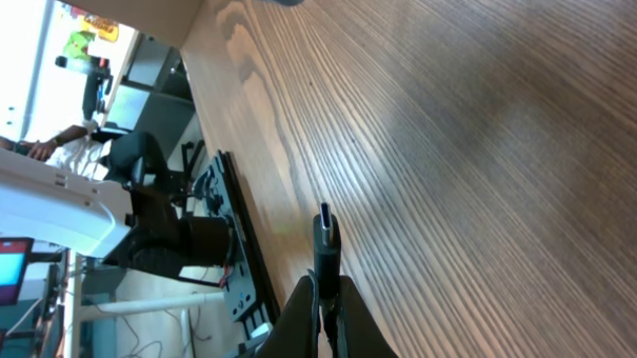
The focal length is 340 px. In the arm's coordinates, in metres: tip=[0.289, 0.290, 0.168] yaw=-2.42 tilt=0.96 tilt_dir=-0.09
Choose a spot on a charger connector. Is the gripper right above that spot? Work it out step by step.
Charger connector: at (325, 237)
Spot straight below the gripper: (521, 263)
Offset right in the picture ≈ 0.005 m (measured in the arm's xy plane; from this camera angle, the point appears left of the landing spot)
Offset up in the picture ≈ 0.015 m
Picture right, in the arm's axes = (cos(yaw), sin(yaw)) = (cos(-2.42), sin(-2.42)) = (-0.751, -0.661)
Picture up, in the arm's axes = (-sin(yaw), cos(yaw)) = (0.661, -0.751)
Move = offset right * picture right + offset up * picture up = 0.005 * (-0.751, -0.661) + 0.015 * (0.661, -0.751) = (0.006, -0.015) m
Goal = tip + move = (0.289, 0.290) + (0.006, -0.015) = (0.295, 0.275) m
Distance to move = sqrt(0.006^2 + (-0.015)^2) = 0.016 m
Lined up (within 0.02 m)? 0.016 < 0.02, so yes
